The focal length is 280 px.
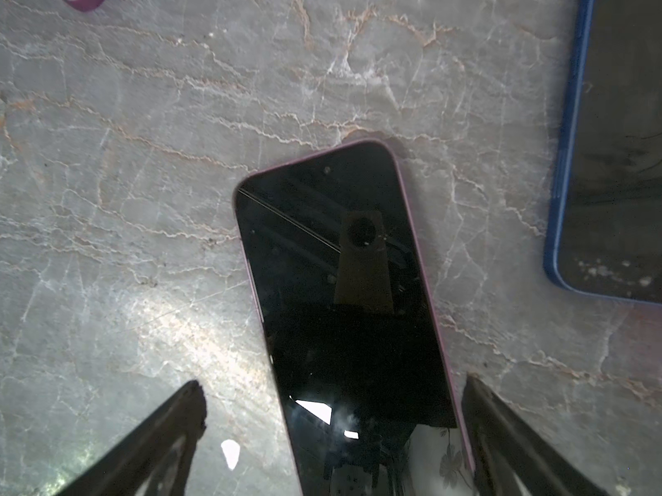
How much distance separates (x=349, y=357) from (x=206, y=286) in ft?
0.235

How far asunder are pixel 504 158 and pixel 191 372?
0.165 m

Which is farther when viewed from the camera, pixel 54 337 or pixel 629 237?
pixel 54 337

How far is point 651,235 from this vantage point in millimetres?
106

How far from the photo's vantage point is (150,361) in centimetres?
13.4

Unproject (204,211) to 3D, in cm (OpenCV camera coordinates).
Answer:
(-5.9, -1.6, 13.0)

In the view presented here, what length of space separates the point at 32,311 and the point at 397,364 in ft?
0.580

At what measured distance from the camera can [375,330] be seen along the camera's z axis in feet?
0.379

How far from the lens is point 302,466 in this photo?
0.121 m

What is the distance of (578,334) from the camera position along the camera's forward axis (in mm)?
116

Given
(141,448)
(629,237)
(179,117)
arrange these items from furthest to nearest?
1. (179,117)
2. (629,237)
3. (141,448)

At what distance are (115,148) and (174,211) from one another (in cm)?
4.2

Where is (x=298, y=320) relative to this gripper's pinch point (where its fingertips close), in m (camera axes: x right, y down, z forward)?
(-0.012, -0.019, 0.023)

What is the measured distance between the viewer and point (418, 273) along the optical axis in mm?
113

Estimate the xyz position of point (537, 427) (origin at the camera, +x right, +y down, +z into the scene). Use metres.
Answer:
(0.085, 0.070, 0.119)

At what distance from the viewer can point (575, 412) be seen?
0.384 feet

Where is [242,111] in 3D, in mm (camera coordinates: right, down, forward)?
(-41, -59, 127)

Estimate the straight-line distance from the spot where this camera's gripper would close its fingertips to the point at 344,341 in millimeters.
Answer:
25

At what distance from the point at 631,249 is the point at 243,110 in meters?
0.167

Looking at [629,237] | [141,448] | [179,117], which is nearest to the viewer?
[141,448]

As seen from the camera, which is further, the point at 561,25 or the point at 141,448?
the point at 561,25

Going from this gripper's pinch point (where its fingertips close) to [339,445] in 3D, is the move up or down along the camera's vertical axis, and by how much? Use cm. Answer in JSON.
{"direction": "down", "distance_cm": 3.0}

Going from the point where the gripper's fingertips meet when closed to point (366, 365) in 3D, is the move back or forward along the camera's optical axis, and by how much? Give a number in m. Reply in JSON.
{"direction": "forward", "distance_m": 0.020}

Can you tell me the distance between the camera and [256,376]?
13.0 centimetres

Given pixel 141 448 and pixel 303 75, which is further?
pixel 303 75

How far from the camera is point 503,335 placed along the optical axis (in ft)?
0.390

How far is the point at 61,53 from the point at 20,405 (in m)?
0.164
